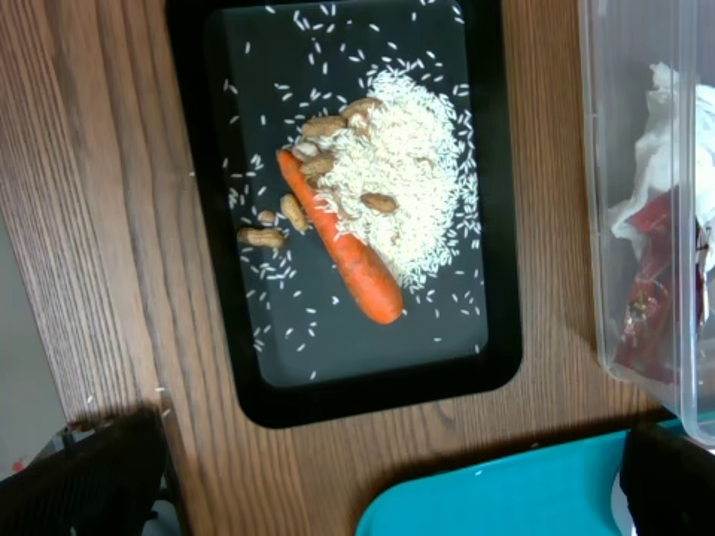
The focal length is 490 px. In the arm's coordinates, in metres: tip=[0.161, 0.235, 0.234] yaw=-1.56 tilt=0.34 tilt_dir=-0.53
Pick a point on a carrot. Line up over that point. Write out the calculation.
Carrot: at (371, 285)
Spot straight below the gripper: (329, 262)
Offset right in the picture ≈ 0.026 m
Offset up in the picture ≈ -0.011 m
Picture right, in the arm's axes = (cos(yaw), sin(yaw)) = (cos(-1.56), sin(-1.56)) = (0.011, -1.000)
Picture up, in the arm's axes = (-sin(yaw), cos(yaw)) = (1.000, 0.011)
Move = offset right × picture right + offset up × picture up = 0.026 × (0.011, -1.000) + (-0.011) × (1.000, 0.011) = (-0.011, -0.026) m
Target = tip + move = (0.161, 0.235) + (-0.011, -0.026) = (0.150, 0.209) m
Distance to move = √((-0.011)² + (-0.026)²) = 0.028 m
Already lined up (within 0.02 m)? 0.028 ≥ 0.02, so no
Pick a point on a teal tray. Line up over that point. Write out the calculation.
Teal tray: at (536, 492)
Spot straight below the gripper: (329, 262)
Offset right in the picture ≈ 0.165 m
Offset up in the picture ≈ -0.192 m
Picture right, in the arm's axes = (cos(yaw), sin(yaw)) = (cos(-1.56), sin(-1.56)) = (0.011, -1.000)
Picture up, in the arm's axes = (-sin(yaw), cos(yaw)) = (1.000, 0.011)
Move = offset right × picture right + offset up × picture up = 0.165 × (0.011, -1.000) + (-0.192) × (1.000, 0.011) = (-0.190, -0.167) m
Target = tip + move = (0.161, 0.235) + (-0.190, -0.167) = (-0.029, 0.068) m
Distance to move = √((-0.190)² + (-0.167)²) = 0.253 m
Already lined up (within 0.02 m)? 0.253 ≥ 0.02, so no
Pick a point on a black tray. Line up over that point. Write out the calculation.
Black tray: at (447, 352)
Spot straight below the gripper: (329, 262)
Offset right in the picture ≈ 0.085 m
Offset up in the picture ≈ -0.068 m
Picture right, in the arm's axes = (cos(yaw), sin(yaw)) = (cos(-1.56), sin(-1.56)) = (0.011, -1.000)
Picture up, in the arm's axes = (-sin(yaw), cos(yaw)) = (1.000, 0.011)
Move = offset right × picture right + offset up × picture up = 0.085 × (0.011, -1.000) + (-0.068) × (1.000, 0.011) = (-0.067, -0.086) m
Target = tip + move = (0.161, 0.235) + (-0.067, -0.086) = (0.094, 0.149) m
Distance to move = √((-0.067)² + (-0.086)²) = 0.109 m
Already lined up (within 0.02 m)? 0.109 ≥ 0.02, so no
